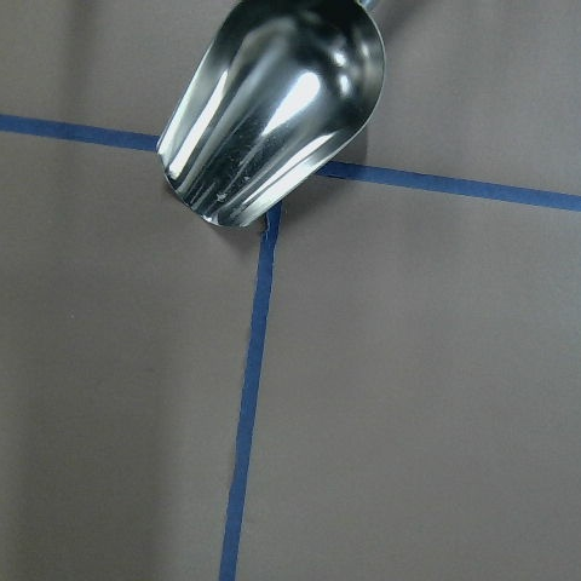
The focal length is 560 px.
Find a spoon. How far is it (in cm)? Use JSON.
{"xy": [287, 84], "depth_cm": 32.9}
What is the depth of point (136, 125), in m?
0.34
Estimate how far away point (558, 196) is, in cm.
36.6
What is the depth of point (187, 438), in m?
0.35
